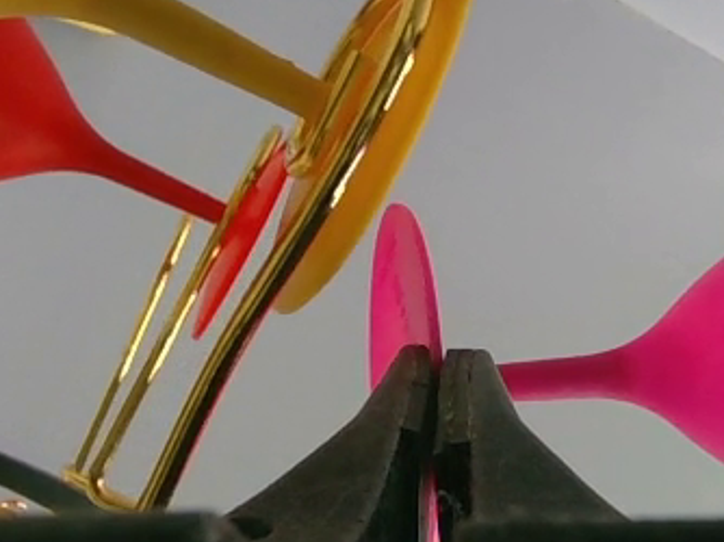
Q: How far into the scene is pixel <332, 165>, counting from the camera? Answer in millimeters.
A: 126 mm
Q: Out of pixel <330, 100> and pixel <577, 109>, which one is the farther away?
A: Pixel <577, 109>
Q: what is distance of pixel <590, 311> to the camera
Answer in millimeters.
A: 825 mm
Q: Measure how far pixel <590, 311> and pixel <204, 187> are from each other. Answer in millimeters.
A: 382 mm
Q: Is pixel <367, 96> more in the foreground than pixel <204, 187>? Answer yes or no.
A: Yes
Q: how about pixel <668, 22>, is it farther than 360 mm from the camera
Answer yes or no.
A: Yes
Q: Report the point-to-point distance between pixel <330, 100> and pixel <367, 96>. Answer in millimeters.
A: 24 mm
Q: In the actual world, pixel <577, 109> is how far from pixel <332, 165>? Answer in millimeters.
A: 770 mm
